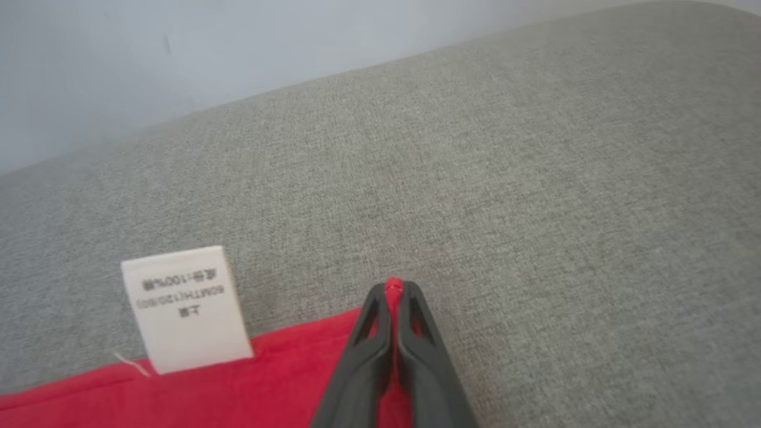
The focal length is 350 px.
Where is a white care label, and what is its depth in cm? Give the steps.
Location: (180, 286)
Opposite edges: (138, 322), (236, 295)
Size in the image = √((236 − 138)² + (322 − 295)²) = 102 px
Actual size ≈ 2.4 cm
Depth = focal length × actual size / size in the image = 350 × 2.4 / 102 = 8.2 cm
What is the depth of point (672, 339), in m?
0.094
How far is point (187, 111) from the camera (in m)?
0.345
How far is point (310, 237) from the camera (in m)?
0.123
